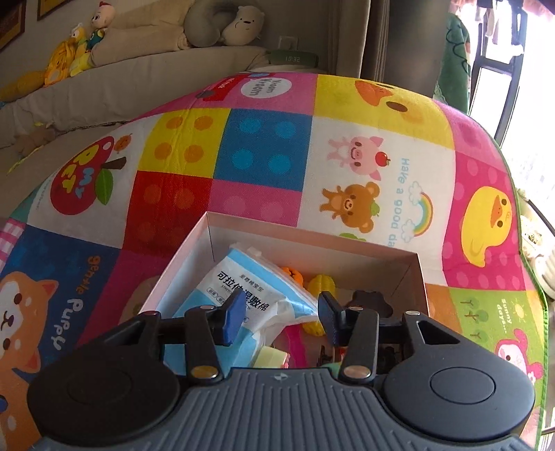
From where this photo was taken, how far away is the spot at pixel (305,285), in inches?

about 9.7 inches

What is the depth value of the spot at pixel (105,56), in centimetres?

about 71.1 centimetres

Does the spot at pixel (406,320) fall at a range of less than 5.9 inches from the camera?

yes

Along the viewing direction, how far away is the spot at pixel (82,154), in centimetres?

about 29.5 centimetres

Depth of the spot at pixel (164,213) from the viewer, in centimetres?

about 27.7 centimetres

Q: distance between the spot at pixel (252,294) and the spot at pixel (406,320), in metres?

about 0.114 metres

